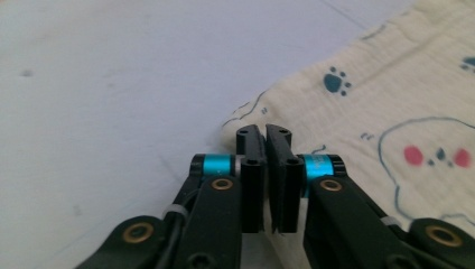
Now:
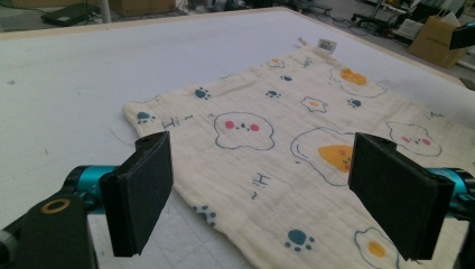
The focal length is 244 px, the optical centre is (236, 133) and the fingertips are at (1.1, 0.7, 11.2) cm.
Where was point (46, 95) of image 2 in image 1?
[70, 94]
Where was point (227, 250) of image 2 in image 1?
out of view
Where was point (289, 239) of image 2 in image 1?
out of view
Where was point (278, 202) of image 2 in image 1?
out of view
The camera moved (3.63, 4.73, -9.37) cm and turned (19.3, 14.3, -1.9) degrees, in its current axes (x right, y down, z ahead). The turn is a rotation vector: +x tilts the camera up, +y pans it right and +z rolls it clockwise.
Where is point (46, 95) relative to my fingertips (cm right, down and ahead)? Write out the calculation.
In image 1: (70, 94)
Lens distortion: small
Without the rotation = (70, 94) rotated by (-19.3, -14.3, 1.9) degrees = (-39, 170)
Disparity in x = -39 − 46 = -85 px
Pixels from centre = -39 − 236 = -275 px
Depth = (focal length × move right − pixels from centre × move ahead) / disparity = (244 × 3.63 − (-275) × (-9.37)) / (-85) = (885.72 − 2576.75) / (-85) = -1691.03 / (-85) = 19.9 cm
Right of the camera ≈ -15.7 cm
Down from the camera ≈ -3.1 cm
Offset = (right, down, depth) − fingertips = (-15.7, -3.1, 19.9) − (1.1, 0.7, 11.2) = (-16.8, -3.8, 8.7) cm
Between the fingers? no
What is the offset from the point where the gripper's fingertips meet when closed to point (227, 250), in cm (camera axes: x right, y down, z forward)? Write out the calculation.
In image 1: out of view, so can't triangulate
Depth ≈ 13.3 cm
Right of the camera = (x − centre x) × depth / focal length = (227 − 236) × 13.3 / 244 = -0.5 cm
Down from the camera = (y − centre y) × depth / focal length = (250 − 133) × 13.3 / 244 = 6.4 cm
Offset = (right, down, depth) − fingertips = (-0.5, 6.4, 13.3) − (1.1, 0.7, 11.2) = (-1.6, 5.7, 2.1) cm
Between the fingers? no
